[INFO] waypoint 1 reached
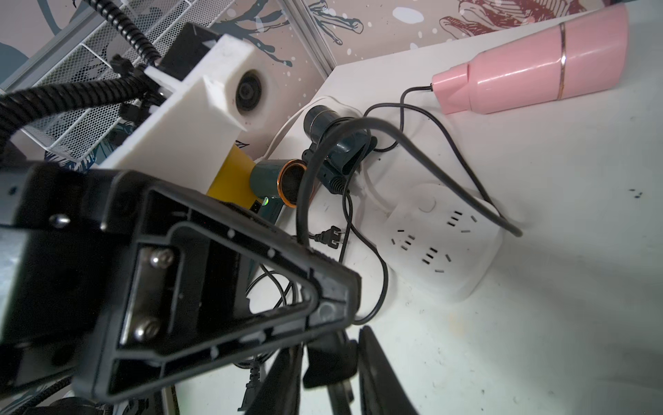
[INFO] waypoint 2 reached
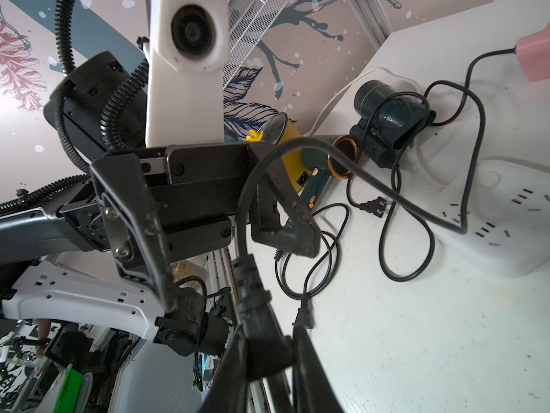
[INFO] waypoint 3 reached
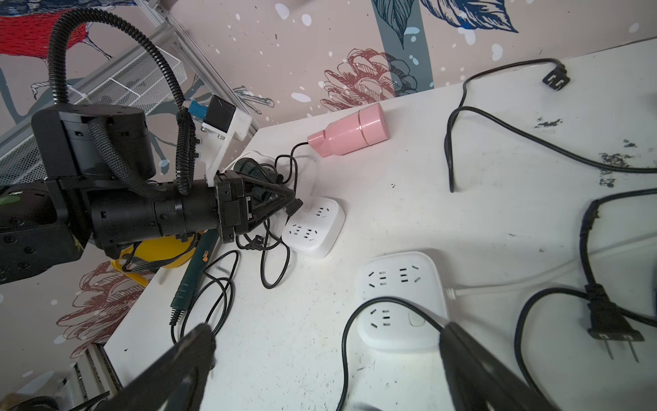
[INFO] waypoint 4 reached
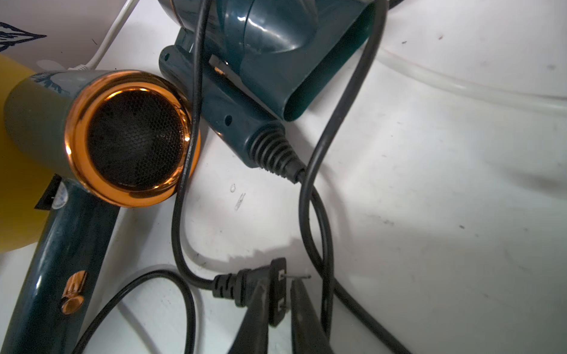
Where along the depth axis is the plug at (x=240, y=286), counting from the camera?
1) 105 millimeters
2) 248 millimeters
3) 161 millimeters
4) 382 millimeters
1

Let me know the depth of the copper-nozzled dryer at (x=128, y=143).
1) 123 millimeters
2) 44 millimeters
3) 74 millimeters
1

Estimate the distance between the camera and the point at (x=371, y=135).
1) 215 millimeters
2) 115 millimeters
2

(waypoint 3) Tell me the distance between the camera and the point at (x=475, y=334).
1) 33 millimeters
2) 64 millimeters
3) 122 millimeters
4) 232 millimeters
4

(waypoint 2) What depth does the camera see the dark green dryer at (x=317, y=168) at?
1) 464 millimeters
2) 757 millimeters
1

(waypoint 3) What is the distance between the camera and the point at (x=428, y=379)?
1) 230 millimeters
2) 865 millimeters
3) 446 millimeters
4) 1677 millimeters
1

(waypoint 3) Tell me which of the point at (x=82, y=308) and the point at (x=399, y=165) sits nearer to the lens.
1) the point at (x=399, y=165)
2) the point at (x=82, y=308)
1

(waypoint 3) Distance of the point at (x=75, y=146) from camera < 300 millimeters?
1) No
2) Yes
2

